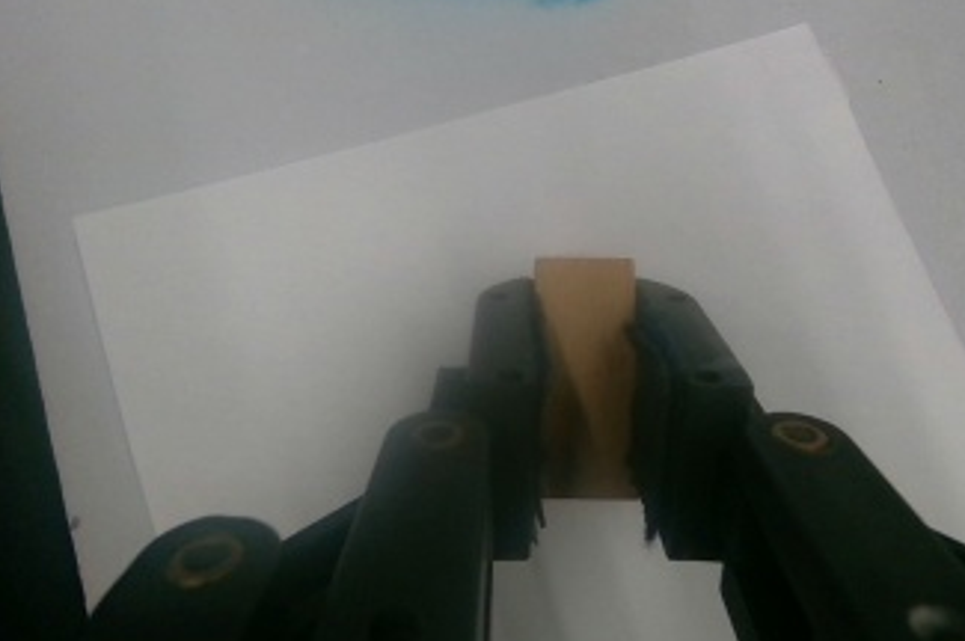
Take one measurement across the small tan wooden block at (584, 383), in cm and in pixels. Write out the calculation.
Actual size: about 3.5 cm
Endpoints: (584, 259), (584, 497)
Apparent size = 497 - 259 = 238 px
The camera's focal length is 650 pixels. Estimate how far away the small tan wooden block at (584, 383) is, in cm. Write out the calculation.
Depth = focal length * actual size / apparent size = 650 * 3.5 / 238 = 9.6 cm
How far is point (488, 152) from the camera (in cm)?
12.3
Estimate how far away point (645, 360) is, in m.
0.086
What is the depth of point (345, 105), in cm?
12.2
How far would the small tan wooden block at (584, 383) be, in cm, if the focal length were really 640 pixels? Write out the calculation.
Depth = focal length * actual size / apparent size = 640 * 3.5 / 238 = 9.4 cm
